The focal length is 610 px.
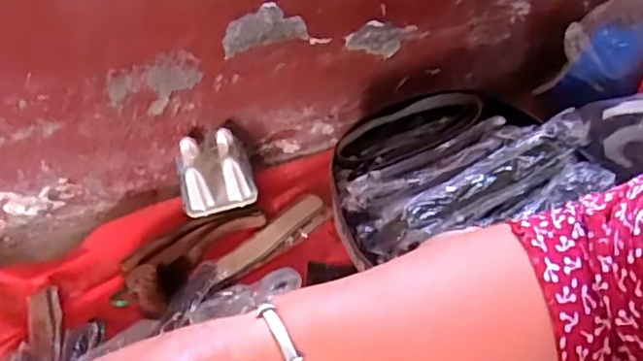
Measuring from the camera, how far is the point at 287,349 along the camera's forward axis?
29.1 cm

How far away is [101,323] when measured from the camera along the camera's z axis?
0.95 metres

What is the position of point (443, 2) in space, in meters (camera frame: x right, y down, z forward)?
(0.204, -0.298, 1.027)

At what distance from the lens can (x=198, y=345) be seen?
0.28m

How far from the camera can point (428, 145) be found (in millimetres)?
922

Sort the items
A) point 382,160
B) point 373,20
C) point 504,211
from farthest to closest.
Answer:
point 373,20
point 382,160
point 504,211

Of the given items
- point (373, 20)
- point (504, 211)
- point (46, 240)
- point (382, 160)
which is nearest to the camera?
point (504, 211)

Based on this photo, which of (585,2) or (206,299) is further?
(585,2)

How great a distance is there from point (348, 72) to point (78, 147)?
478mm

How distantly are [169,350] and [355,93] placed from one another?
0.87 metres

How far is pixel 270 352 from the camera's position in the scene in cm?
29.1

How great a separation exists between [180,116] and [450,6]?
49.4cm

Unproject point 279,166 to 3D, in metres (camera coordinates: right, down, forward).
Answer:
(-0.081, -0.027, 1.182)

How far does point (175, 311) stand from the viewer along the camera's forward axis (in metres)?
0.93

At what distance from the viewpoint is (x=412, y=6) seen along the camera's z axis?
3.323ft

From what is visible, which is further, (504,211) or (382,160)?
(382,160)

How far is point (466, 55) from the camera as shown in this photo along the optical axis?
111.6cm

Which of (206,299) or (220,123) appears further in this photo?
(220,123)

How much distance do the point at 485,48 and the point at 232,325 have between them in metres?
0.93

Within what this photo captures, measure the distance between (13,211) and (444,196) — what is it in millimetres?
769

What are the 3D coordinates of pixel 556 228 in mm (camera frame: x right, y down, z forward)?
(127, 26, 332)

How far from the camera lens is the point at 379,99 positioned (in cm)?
112.7

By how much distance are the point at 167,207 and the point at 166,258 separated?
12.0 cm
